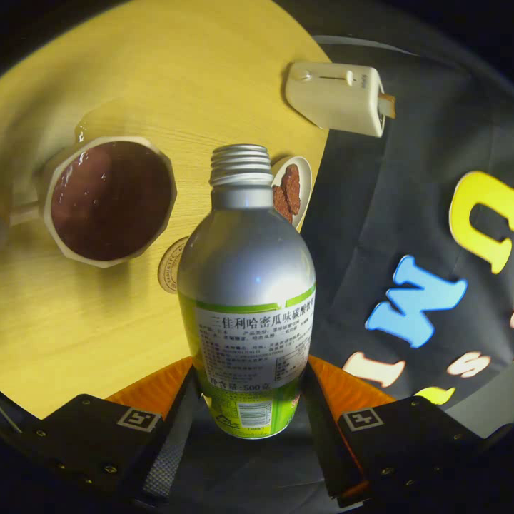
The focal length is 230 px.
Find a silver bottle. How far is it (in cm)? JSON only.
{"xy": [249, 285], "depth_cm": 8.1}
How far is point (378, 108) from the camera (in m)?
0.276
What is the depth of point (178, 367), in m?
0.121
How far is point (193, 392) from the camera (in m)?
0.109
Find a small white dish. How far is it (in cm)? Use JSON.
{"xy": [305, 179], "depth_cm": 51.6}
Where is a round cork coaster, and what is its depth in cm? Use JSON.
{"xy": [170, 265], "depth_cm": 32.7}
